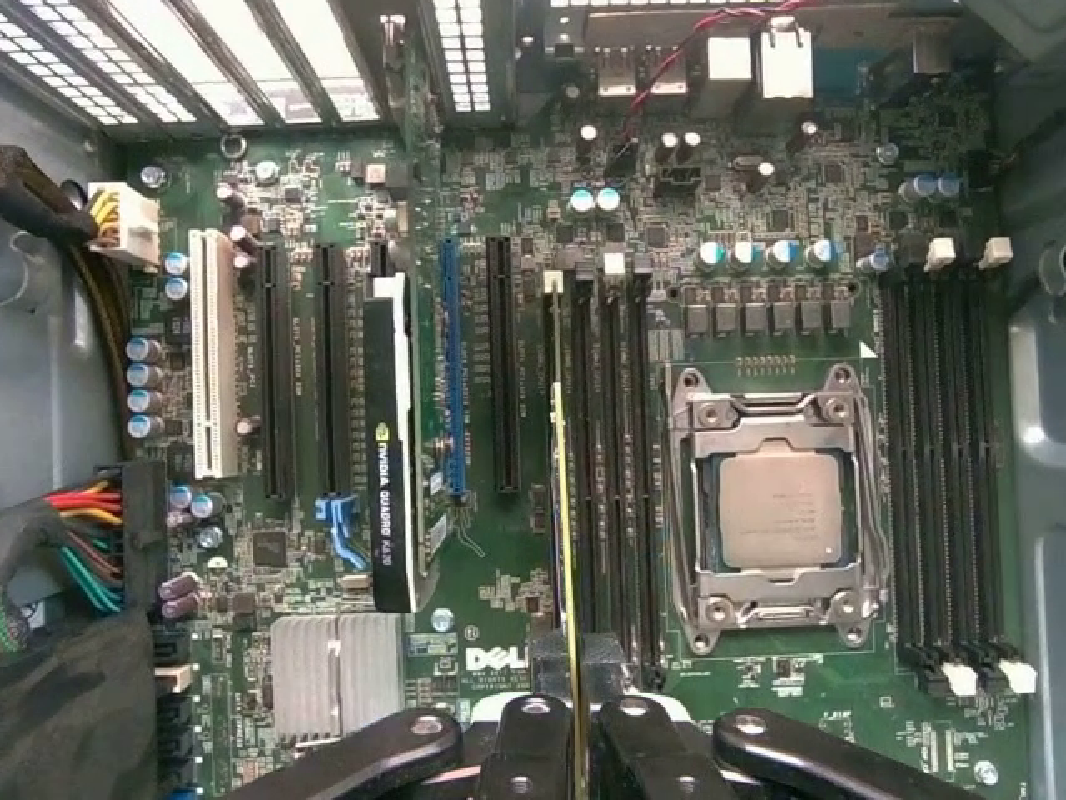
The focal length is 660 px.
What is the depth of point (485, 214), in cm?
24.2
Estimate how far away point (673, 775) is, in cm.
8.9
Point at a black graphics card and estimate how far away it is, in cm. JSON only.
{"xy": [392, 440], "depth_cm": 17.0}
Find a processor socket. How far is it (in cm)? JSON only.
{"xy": [782, 509], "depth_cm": 23.3}
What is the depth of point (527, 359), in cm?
23.9
